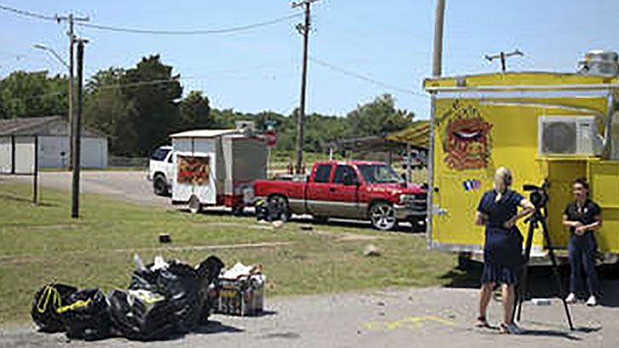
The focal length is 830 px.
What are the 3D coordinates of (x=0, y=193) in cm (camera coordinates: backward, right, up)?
(-3092, -1160, -74)

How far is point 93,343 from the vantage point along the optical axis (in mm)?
8357

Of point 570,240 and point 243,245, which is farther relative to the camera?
point 243,245

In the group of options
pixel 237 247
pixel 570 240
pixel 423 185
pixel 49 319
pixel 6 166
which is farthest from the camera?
pixel 6 166

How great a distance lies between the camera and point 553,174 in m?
12.4

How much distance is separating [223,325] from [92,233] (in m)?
9.82

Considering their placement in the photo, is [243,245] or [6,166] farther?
[6,166]

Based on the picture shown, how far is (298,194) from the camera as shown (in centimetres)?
2344

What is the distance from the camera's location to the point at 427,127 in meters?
16.5

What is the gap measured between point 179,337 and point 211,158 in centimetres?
1759

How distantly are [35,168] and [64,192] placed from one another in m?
6.80

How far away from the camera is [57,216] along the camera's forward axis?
22.8m

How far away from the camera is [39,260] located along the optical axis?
14007mm

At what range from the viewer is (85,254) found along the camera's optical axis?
14.9 m

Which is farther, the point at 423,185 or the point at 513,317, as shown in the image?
the point at 423,185

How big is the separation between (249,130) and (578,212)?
1617 cm

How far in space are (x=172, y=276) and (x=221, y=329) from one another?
33.7 inches

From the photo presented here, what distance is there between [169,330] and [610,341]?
477 centimetres

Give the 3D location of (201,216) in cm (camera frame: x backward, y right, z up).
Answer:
(-2533, -332, -129)

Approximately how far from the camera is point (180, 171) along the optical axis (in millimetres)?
26999

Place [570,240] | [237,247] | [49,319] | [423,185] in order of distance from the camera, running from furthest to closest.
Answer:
1. [423,185]
2. [237,247]
3. [570,240]
4. [49,319]

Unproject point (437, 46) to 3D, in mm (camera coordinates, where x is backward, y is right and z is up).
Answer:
(-21497, 3319, 3307)

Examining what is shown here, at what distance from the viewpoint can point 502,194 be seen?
935 cm
